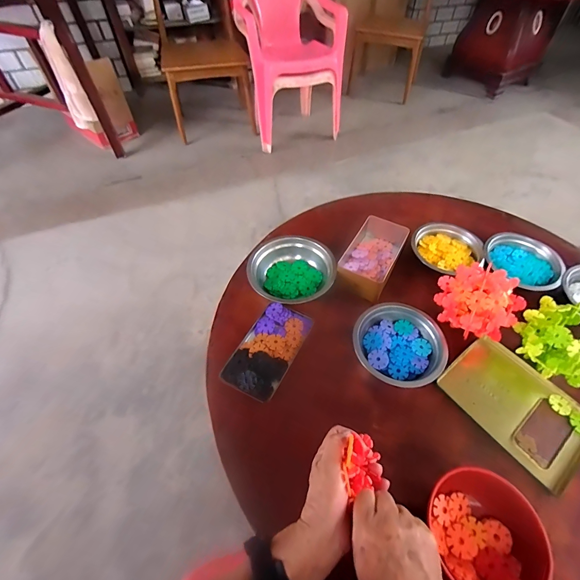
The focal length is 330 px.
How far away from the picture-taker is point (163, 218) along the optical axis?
145.7cm

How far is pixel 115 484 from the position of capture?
0.896 m

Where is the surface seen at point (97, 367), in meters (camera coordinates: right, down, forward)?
(-0.611, 0.244, 1.089)

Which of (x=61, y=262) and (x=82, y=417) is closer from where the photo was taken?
(x=82, y=417)

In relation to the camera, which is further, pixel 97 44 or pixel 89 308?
pixel 97 44

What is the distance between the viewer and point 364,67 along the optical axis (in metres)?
2.293

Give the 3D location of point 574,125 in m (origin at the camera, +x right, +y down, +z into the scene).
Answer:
(1.656, -0.956, 1.770)

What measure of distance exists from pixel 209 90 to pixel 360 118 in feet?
3.198

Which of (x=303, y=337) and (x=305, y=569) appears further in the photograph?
(x=303, y=337)

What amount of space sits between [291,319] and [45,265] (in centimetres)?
119.5

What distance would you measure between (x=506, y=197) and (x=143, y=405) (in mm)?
1715

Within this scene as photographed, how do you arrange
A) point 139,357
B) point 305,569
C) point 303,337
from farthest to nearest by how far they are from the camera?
point 139,357
point 303,337
point 305,569

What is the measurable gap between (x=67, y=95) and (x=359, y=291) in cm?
165.5

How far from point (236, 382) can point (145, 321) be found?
0.779 m

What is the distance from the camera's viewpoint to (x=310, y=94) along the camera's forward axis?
1.849 metres

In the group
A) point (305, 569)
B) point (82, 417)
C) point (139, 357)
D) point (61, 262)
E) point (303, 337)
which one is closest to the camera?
point (305, 569)

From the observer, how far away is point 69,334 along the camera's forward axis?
3.754 feet

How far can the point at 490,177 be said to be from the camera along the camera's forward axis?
1.548 m

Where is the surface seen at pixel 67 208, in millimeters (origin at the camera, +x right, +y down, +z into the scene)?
(-1103, -413, 1669)

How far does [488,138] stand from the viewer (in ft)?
5.825

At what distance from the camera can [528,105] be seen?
6.399 ft

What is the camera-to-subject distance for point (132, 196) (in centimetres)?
163.8

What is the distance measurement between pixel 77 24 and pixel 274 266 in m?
2.096
